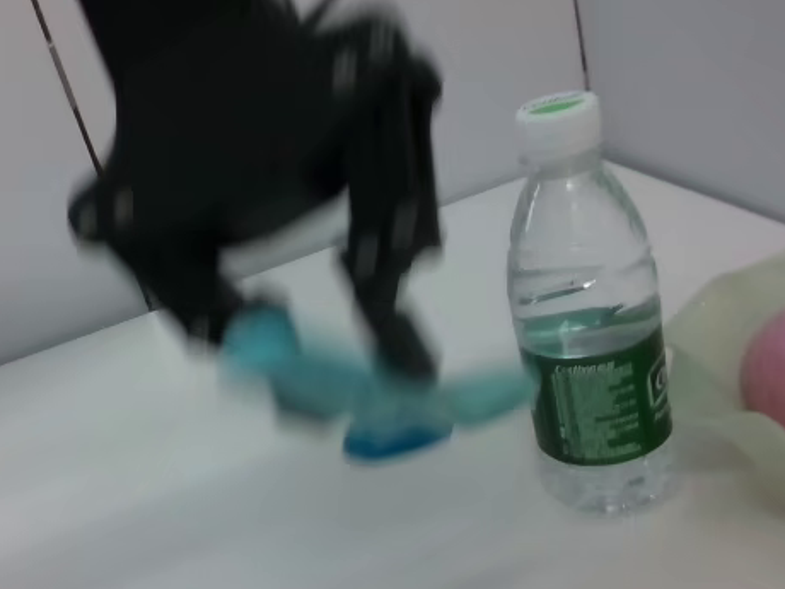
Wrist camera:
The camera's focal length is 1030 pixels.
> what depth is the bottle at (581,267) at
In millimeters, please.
The bottle at (581,267) sits about 410 mm away.
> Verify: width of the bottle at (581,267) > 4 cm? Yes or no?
yes
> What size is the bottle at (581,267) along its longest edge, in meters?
Roughly 0.18 m.
